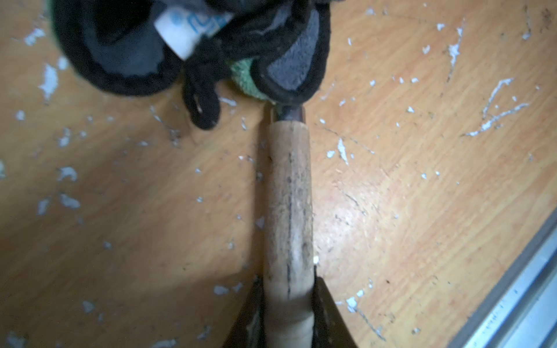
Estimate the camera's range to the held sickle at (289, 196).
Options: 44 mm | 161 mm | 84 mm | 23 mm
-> 84 mm
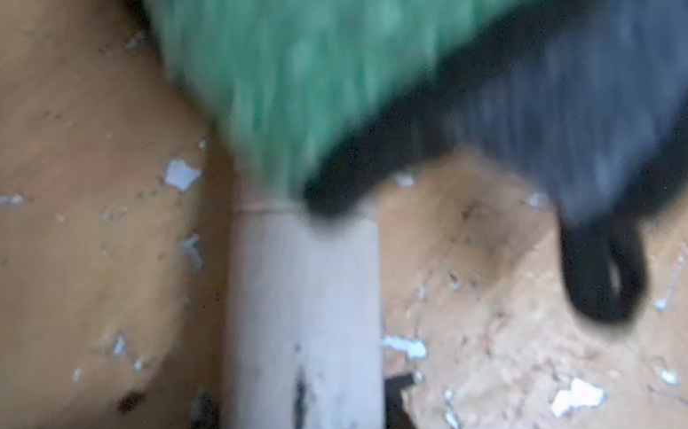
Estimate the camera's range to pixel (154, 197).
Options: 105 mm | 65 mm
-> 105 mm
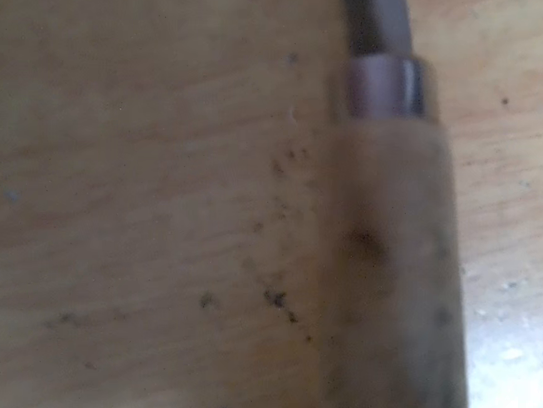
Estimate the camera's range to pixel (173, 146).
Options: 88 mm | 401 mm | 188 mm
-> 88 mm
